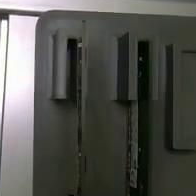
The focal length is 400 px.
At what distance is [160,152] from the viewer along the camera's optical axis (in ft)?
0.724

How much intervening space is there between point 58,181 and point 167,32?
0.328ft

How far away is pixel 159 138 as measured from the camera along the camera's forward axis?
0.723 ft

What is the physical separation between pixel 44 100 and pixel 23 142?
27 mm

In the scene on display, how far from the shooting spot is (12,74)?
8.45 inches

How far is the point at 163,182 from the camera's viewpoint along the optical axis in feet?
0.723

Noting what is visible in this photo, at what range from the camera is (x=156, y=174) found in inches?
8.65

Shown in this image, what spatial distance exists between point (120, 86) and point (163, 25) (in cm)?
4.3

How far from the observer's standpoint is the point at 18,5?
0.216 m

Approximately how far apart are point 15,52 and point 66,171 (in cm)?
7.1

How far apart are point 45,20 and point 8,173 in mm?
86

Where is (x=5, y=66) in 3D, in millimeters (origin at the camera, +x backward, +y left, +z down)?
(-215, 52, -18)

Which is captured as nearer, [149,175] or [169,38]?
[149,175]

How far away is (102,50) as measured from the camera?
21.5cm

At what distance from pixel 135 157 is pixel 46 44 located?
7.5 cm

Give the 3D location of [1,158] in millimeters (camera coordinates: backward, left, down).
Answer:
(-212, 53, 33)

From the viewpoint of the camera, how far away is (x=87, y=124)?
0.213 metres

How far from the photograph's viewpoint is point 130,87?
0.655ft

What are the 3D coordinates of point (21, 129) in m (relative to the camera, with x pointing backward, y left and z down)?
(-0.215, 0.042, 0.017)
